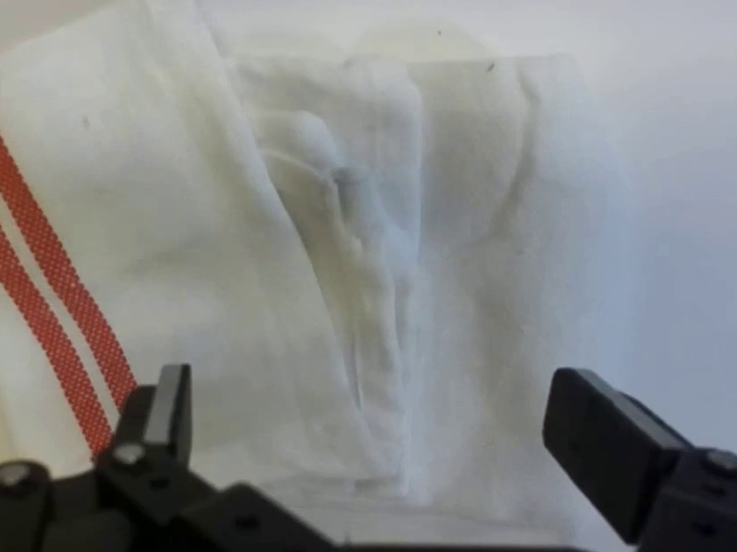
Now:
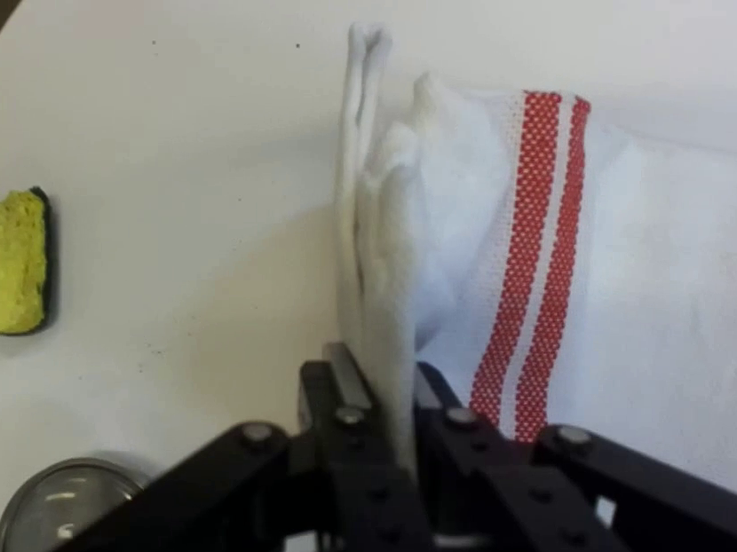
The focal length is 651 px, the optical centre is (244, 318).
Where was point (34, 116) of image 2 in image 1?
out of view
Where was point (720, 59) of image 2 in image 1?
out of view
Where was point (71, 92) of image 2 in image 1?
out of view
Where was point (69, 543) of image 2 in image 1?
on the gripper
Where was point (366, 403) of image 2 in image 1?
on the gripper
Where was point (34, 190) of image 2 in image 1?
out of view
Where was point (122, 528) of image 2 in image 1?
on the gripper
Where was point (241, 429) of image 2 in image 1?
on the gripper
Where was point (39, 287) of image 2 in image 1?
out of view
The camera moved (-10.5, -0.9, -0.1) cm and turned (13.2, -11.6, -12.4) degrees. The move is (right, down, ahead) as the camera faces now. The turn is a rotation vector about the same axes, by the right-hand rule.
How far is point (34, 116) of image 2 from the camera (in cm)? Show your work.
In image 1: out of view, so can't triangulate
Depth ≈ 33.2 cm
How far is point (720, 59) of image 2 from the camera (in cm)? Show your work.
In image 1: out of view, so can't triangulate
Depth ≈ 22.2 cm
